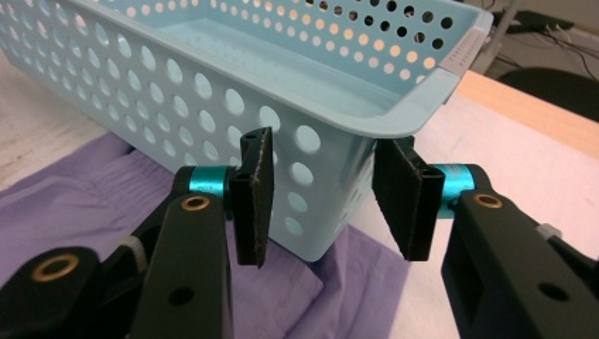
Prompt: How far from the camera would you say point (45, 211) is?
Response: 17.2 cm

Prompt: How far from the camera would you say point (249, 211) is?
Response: 7.8 cm

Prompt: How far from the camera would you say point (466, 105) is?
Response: 27.4 cm

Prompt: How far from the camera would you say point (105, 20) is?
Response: 14.0 cm

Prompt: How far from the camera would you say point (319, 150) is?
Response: 10.0 cm

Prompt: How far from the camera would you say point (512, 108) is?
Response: 29.6 cm

